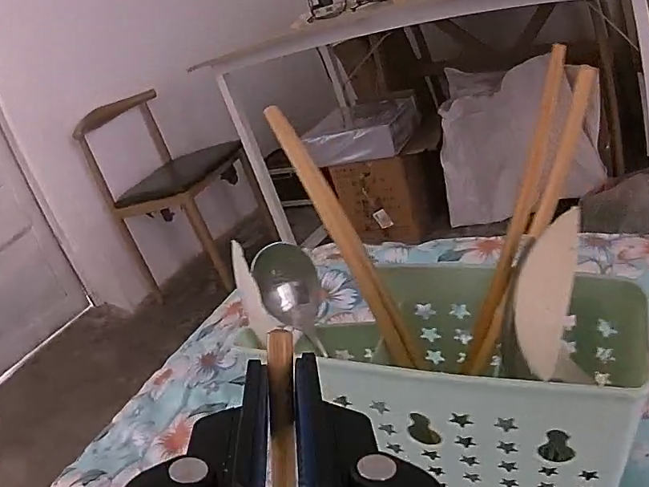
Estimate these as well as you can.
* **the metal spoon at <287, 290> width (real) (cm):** 3.1
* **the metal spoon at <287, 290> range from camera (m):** 0.240
